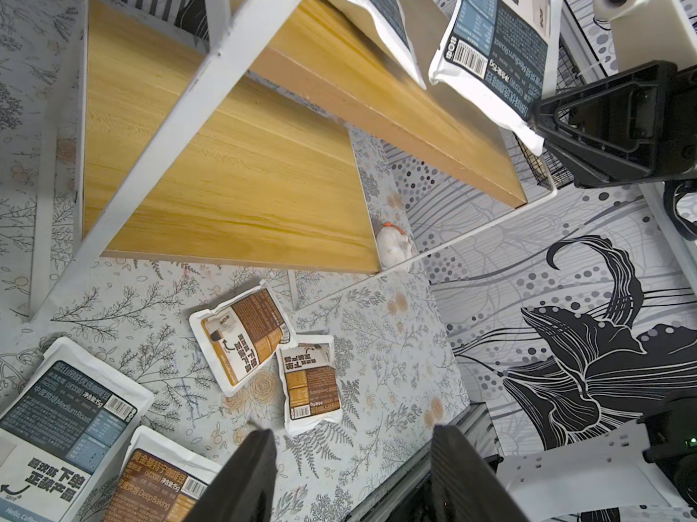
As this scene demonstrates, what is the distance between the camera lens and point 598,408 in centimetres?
69.3

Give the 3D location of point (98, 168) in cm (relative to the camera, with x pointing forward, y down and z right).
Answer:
(22.2, -5.7, -16.4)

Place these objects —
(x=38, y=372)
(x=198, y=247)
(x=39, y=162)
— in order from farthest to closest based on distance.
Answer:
1. (x=39, y=162)
2. (x=38, y=372)
3. (x=198, y=247)

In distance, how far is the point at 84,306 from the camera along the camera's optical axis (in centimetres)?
33.0

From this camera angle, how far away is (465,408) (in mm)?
759

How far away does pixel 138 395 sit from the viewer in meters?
0.33

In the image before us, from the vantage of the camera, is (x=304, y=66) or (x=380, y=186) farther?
(x=380, y=186)

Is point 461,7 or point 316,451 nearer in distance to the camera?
point 461,7

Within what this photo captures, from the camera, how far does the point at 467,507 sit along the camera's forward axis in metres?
0.07

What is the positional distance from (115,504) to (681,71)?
0.50 m

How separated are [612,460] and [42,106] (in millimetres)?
711

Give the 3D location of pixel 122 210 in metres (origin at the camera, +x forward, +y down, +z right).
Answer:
(0.165, -0.023, -0.110)

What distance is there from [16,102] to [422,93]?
41.1cm

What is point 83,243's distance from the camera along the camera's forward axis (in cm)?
19.0

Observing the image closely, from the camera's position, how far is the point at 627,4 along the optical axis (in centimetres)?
21.8

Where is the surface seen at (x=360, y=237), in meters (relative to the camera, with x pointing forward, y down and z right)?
(0.408, -0.027, 0.015)

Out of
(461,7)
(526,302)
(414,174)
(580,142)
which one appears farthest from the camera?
(414,174)

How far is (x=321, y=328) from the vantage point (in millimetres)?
532

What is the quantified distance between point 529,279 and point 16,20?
0.90 m

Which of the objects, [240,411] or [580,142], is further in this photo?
[240,411]

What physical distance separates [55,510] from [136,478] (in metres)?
0.06

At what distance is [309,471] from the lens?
44.1 cm

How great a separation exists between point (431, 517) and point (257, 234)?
250 mm
